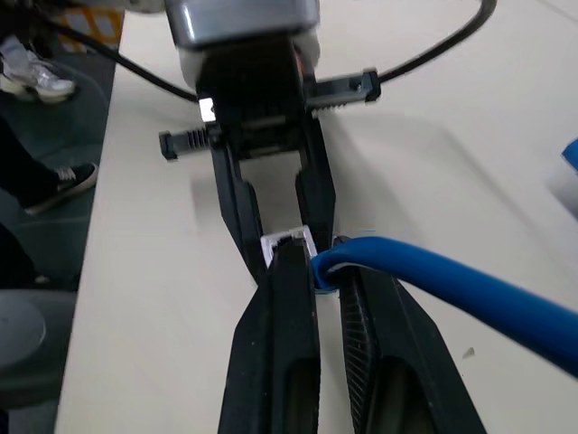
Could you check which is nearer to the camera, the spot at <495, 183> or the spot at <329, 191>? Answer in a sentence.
The spot at <329, 191> is the nearer one.
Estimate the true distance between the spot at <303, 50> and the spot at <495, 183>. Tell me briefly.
Estimated: 13.3 cm.
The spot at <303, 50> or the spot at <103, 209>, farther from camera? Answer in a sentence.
The spot at <103, 209> is further away.
